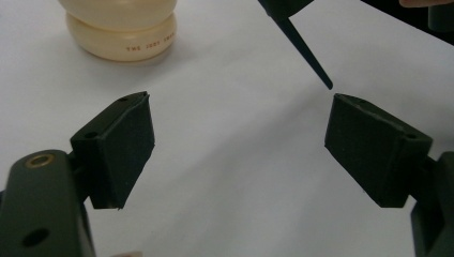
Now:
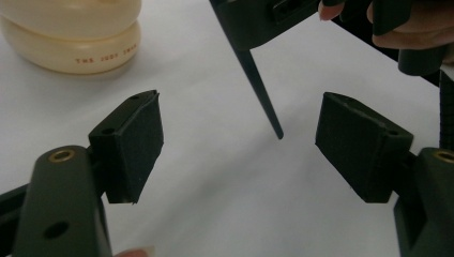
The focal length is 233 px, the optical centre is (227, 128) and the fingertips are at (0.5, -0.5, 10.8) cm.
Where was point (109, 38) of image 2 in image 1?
[152, 27]
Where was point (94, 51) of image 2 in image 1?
[139, 41]
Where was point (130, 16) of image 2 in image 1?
[169, 7]
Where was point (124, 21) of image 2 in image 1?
[164, 12]
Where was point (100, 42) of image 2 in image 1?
[145, 31]
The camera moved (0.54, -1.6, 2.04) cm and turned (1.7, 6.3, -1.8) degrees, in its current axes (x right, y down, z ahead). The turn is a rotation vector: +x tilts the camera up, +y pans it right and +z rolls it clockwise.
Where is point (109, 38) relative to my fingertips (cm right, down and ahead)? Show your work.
Match in image 1: (152, 27)
Lens distortion: small
Without the rotation = (152, 27) rotated by (-1.7, -6.3, 1.8) degrees = (127, 28)
Disparity in x = 127 - 109 = 18 px
Pixels from centre = 127 - 227 = -100 px
Depth = (focal length * move right - pixels from centre * move ahead) / disparity = (233 * 0.54 - (-100) * 2.04) / 18 = (125.82 - (-204)) / 18 = 329.82 / 18 = 18.3 cm
Right of the camera = (x - centre x) * depth / focal length = (109 - 227) * 18.3 / 233 = -9.3 cm
Down from the camera = (y - centre y) * depth / focal length = (38 - 128) * 18.3 / 233 = -7.1 cm
Offset = (right, down, depth) - fingertips = (-9.3, -7.1, 18.3) - (0.5, -0.5, 10.8) = (-9.8, -6.6, 7.5) cm
Would closing now pinch that exact spot? no
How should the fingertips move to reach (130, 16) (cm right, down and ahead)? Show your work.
Match in image 1: (169, 7)
Lens distortion: small
Without the rotation = (169, 7) rotated by (-1.7, -6.3, 1.8) degrees = (146, 10)
Disparity in x = 146 - 130 = 16 px
Pixels from centre = 146 - 227 = -81 px
Depth = (focal length * move right - pixels from centre * move ahead) / disparity = (233 * 0.54 - (-81) * 2.04) / 16 = (125.82 - (-165.24)) / 16 = 291.06 / 16 = 18.2 cm
Right of the camera = (x - centre x) * depth / focal length = (130 - 227) * 18.2 / 233 = -7.6 cm
Down from the camera = (y - centre y) * depth / focal length = (16 - 128) * 18.2 / 233 = -8.7 cm
Offset = (right, down, depth) - fingertips = (-7.6, -8.7, 18.2) - (0.5, -0.5, 10.8) = (-8.1, -8.2, 7.4) cm
Would closing now pinch that exact spot? no
